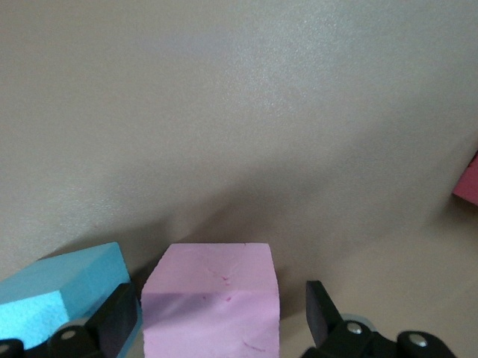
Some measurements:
If the gripper drifted off the light blue block at (62, 289) and ended up over the dull pink block at (210, 296), which way did it drift, left or right?
=> Right
Would you agree or disagree that, from the camera's view, the light blue block at (62, 289) is not on the gripper's left?
=> Disagree
